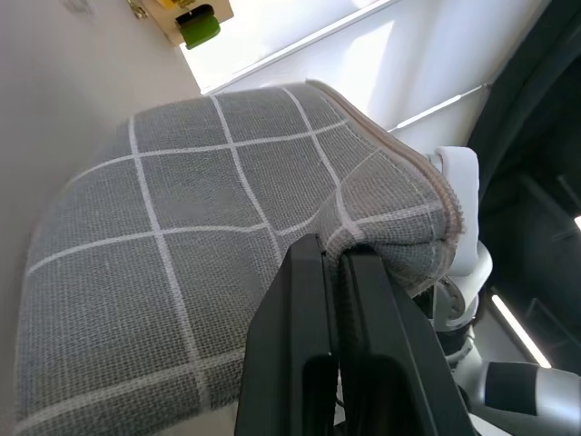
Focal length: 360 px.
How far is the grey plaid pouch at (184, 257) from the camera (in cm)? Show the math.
Actual size ≈ 13.0 cm
Endpoints: (17, 356), (392, 136)
Size in the image = √((392 - 17)² + (356 - 136)²) = 435 px
Distance from the camera = focal length · actual size / size in the image = 360 · 13.0 / 435 = 10.8 cm
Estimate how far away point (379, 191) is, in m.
0.09
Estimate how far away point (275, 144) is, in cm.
15.0
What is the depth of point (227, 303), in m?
0.10
